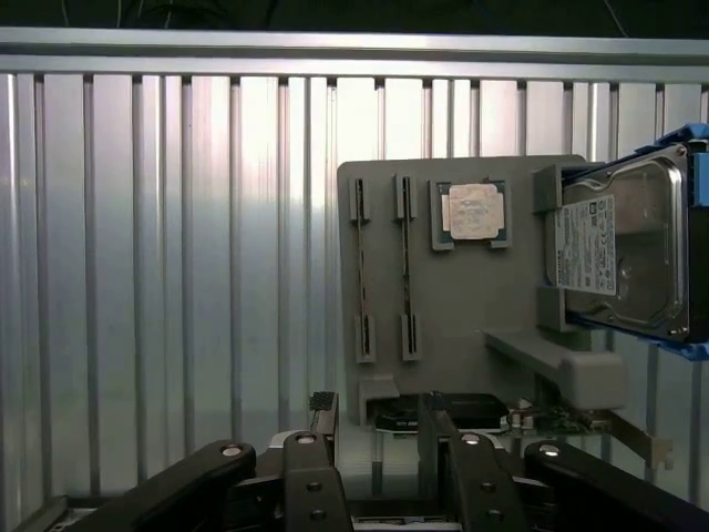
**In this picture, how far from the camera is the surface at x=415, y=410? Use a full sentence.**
In camera coordinates, the surface at x=415, y=410 has a depth of 298mm.

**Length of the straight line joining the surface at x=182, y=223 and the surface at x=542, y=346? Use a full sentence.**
The surface at x=182, y=223 and the surface at x=542, y=346 sit about 292mm from each other.

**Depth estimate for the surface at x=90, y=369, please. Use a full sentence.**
The estimated depth of the surface at x=90, y=369 from the camera is 357mm.

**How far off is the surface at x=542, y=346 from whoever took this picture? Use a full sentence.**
The surface at x=542, y=346 appears at a camera distance of 298mm.

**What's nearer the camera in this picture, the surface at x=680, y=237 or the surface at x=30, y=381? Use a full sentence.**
Depth-wise, of the surface at x=680, y=237 and the surface at x=30, y=381, the nearer is the surface at x=680, y=237.

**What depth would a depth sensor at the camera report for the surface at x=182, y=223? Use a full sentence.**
The range from the camera to the surface at x=182, y=223 is 359mm.

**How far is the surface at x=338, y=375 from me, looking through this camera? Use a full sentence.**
The distance from the camera to the surface at x=338, y=375 comes out to 364mm.

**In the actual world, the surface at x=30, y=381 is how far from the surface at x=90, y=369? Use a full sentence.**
Measured in 3D, the distance from the surface at x=30, y=381 to the surface at x=90, y=369 is 50mm.

